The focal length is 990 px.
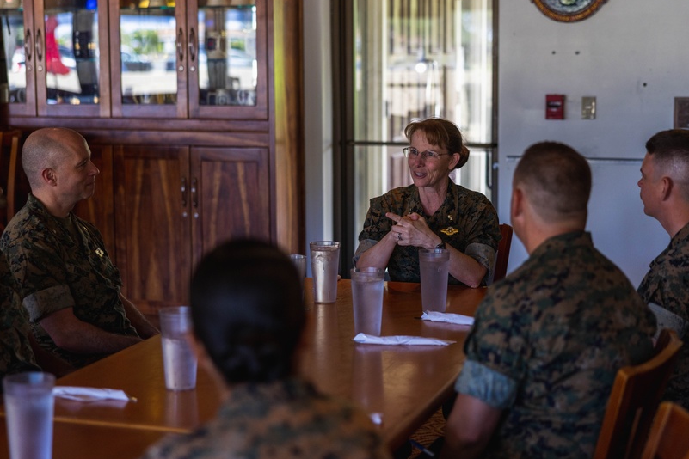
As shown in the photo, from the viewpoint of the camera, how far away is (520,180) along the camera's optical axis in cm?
206

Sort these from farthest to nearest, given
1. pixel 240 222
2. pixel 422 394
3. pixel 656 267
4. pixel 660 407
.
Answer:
pixel 240 222 → pixel 656 267 → pixel 422 394 → pixel 660 407

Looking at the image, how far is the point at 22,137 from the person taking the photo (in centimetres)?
552

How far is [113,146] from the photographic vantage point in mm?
5501

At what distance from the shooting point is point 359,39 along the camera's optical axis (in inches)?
228

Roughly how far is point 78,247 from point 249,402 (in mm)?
1986

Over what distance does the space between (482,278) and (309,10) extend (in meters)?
2.79

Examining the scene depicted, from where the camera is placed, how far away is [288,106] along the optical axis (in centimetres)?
539

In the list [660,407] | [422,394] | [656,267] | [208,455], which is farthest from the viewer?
[656,267]

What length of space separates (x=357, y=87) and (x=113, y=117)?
1417 millimetres

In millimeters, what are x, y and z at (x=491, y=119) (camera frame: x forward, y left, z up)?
(5653, -846, 635)

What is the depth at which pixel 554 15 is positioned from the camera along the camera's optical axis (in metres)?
5.13

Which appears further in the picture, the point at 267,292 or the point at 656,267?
the point at 656,267

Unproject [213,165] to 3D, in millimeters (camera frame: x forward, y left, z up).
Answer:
(5363, 711, 348)

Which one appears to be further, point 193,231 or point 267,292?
point 193,231

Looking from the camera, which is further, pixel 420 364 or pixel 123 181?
pixel 123 181

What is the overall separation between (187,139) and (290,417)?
4.29 m

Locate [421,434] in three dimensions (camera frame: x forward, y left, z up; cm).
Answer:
(401, -31, -83)

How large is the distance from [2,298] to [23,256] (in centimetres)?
36

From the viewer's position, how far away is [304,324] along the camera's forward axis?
1300mm

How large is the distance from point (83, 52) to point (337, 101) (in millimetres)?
1470

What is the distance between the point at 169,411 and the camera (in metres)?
1.94

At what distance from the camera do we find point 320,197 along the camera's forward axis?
561 cm
